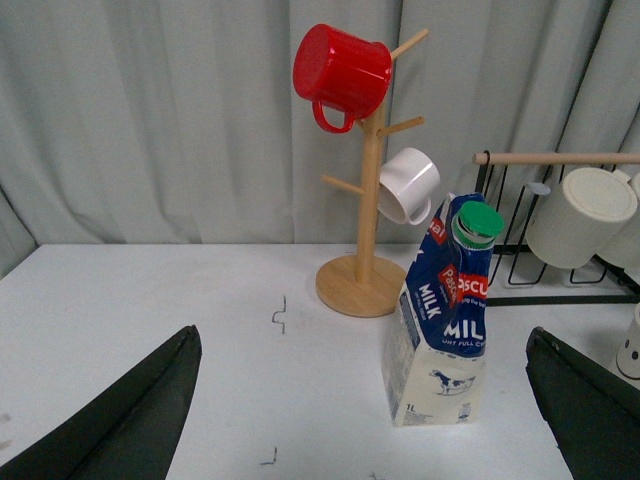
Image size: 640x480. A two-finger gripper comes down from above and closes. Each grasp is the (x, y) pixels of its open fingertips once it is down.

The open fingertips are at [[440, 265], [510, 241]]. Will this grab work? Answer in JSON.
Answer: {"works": true}

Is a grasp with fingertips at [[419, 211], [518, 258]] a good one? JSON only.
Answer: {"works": true}

